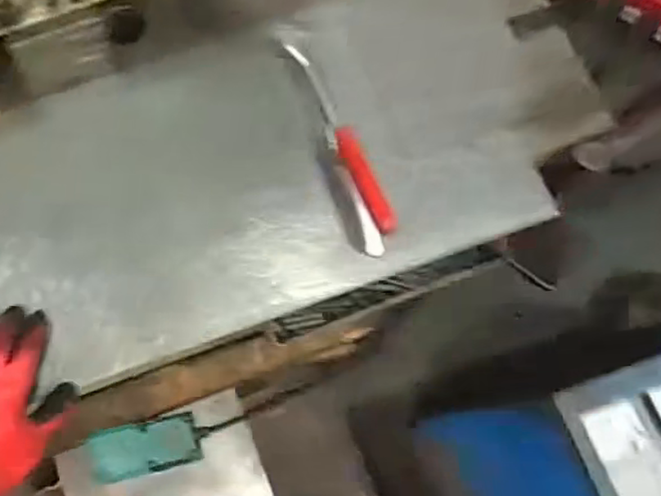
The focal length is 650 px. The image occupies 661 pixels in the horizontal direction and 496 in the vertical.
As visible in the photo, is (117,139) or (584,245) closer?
(117,139)

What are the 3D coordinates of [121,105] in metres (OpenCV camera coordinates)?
(-0.185, -0.125, 0.556)

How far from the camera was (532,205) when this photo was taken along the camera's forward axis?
588 mm

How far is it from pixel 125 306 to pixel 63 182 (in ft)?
0.387

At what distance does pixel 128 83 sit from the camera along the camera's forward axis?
57.1 cm

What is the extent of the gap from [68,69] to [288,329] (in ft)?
1.351

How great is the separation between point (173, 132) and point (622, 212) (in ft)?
4.831

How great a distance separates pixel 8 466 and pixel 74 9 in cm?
34.7

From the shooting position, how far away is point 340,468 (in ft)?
4.511

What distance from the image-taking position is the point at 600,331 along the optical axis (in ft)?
6.101

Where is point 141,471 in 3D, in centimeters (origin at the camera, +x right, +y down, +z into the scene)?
(-35.1, 41.7, 113.3)

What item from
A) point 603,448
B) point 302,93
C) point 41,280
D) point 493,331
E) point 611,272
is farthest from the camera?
point 611,272

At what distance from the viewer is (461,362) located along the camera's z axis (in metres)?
1.608

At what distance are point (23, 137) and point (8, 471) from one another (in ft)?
0.938

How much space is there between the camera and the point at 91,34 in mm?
524

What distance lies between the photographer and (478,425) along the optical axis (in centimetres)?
130.4

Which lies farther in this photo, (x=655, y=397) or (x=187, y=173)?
(x=655, y=397)

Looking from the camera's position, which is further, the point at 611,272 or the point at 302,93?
the point at 611,272

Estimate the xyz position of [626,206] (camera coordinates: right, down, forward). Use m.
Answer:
(0.689, -0.090, 1.777)

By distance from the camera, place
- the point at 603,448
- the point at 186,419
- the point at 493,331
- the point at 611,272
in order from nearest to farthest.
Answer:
the point at 186,419 → the point at 603,448 → the point at 493,331 → the point at 611,272

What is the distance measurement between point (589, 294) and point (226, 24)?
4.931 feet

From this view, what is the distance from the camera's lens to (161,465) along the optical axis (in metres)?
1.174

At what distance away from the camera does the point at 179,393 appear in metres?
1.212
